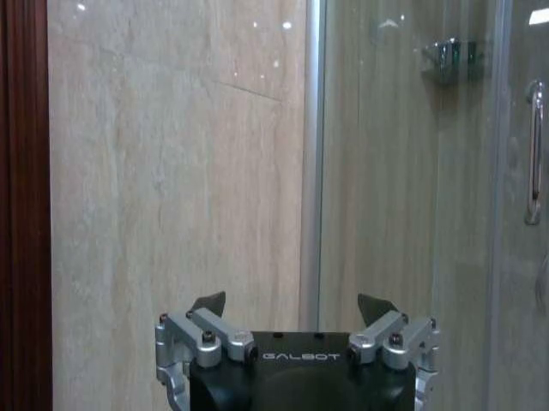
Prompt: Q: distance between the surface at <252, 317> and the surface at <145, 333>? Tell me briefly.
Response: Going straight from the surface at <252, 317> to the surface at <145, 333> covers 20.4 centimeters.

Prompt: Measure how far the surface at <334, 41> and the surface at <383, 228> are from each other. Tell me briefly.
Response: The real-world distance between the surface at <334, 41> and the surface at <383, 228> is approximately 32.8 centimeters.

Prompt: Looking at this photo, is the surface at <383, 228> farther from the camera than the surface at <334, 41>?
Response: no

Prompt: The surface at <405, 32> is less than 27 centimeters from camera, true?
Response: no

